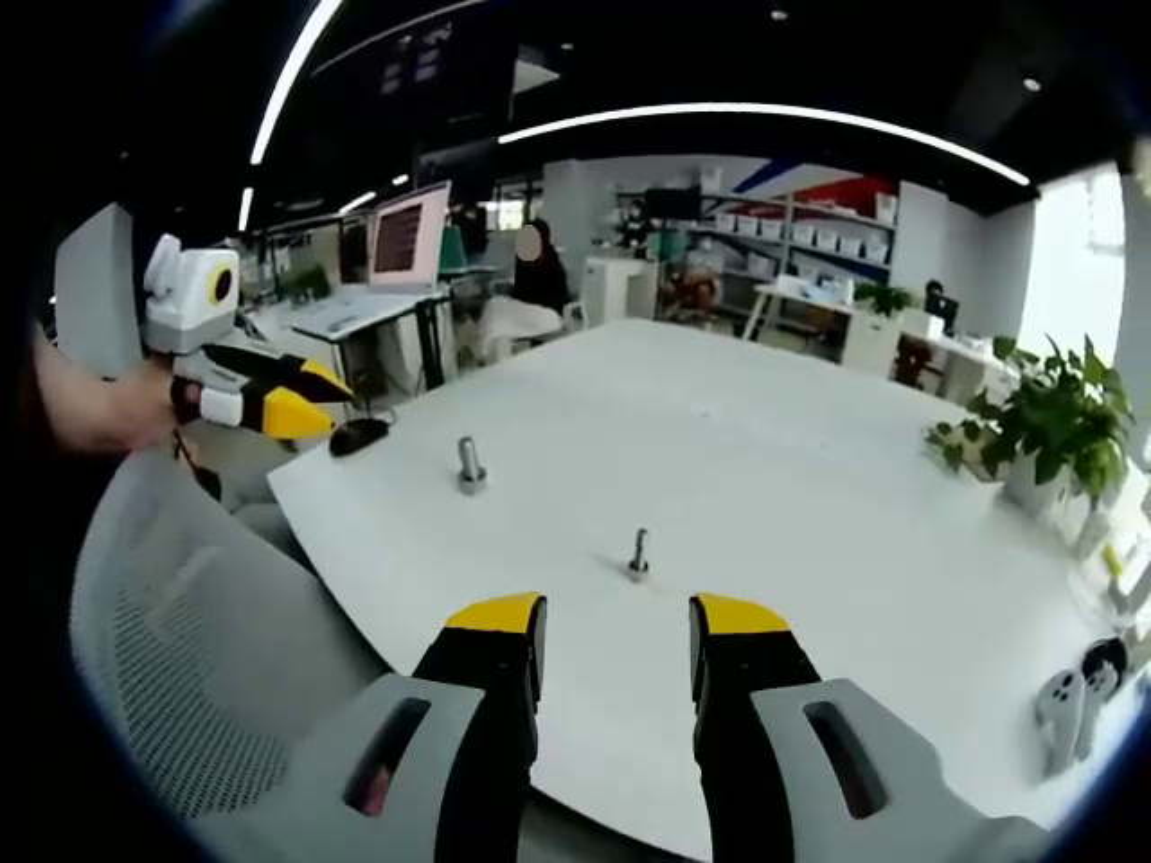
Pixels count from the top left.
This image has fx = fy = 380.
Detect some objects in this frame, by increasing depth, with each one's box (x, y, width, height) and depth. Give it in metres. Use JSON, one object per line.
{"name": "metal bolt", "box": [628, 529, 21, 46], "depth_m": 0.335}
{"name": "metal bolt", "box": [459, 437, 27, 57], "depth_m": 0.441}
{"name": "white desk", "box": [272, 320, 863, 539], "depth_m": 0.490}
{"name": "black computer mouse", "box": [329, 417, 61, 41], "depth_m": 0.511}
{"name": "white cabinet", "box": [842, 311, 59, 67], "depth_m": 2.210}
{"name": "green potted plant", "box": [854, 282, 60, 36], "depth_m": 2.347}
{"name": "white storage bin", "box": [876, 194, 21, 31], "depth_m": 3.105}
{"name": "white storage bin", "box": [865, 237, 23, 27], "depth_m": 3.421}
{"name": "white storage bin", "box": [791, 223, 24, 23], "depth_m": 4.019}
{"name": "white storage bin", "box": [761, 219, 23, 24], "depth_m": 4.238}
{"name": "white storage bin", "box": [700, 165, 23, 29], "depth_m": 4.363}
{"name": "white storage bin", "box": [748, 255, 27, 24], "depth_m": 4.499}

